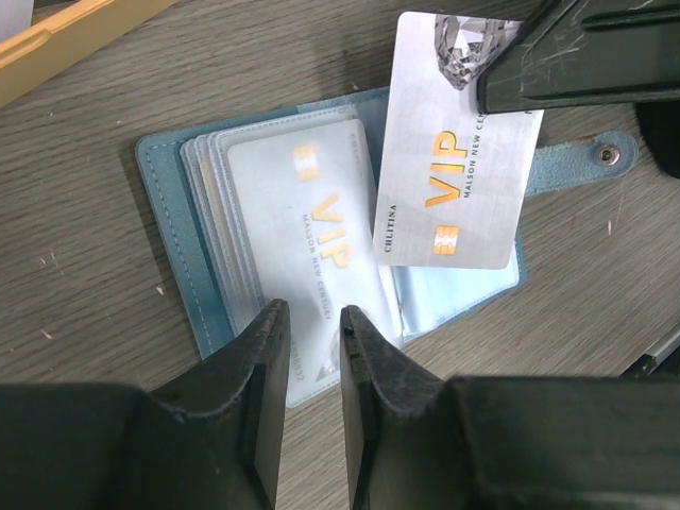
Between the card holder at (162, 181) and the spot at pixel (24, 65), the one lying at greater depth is the card holder at (162, 181).
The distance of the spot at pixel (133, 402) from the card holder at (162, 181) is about 0.118 m.
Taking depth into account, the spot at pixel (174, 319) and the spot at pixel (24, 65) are 0.084 m apart.
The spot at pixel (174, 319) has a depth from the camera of 0.151 m.
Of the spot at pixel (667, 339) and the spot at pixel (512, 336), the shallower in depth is the spot at pixel (512, 336).
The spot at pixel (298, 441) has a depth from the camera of 0.180 m.
